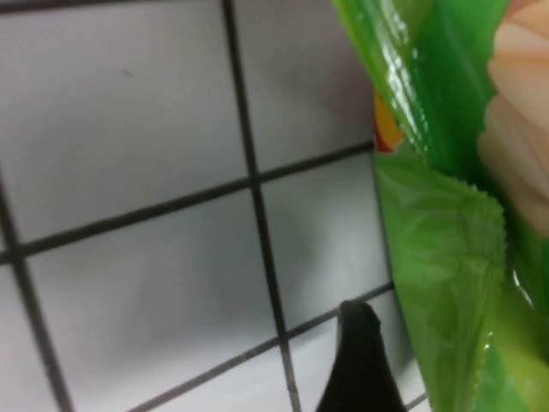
How far from the camera would you say the point at (157, 15) is in meters?
=> approximately 0.11 meters
How far does the camera sit from the point at (105, 65) in meters?
=> approximately 0.11 meters
Is the point at (307, 133) more distant from the camera than 0.1 meters? True or false?
=> true
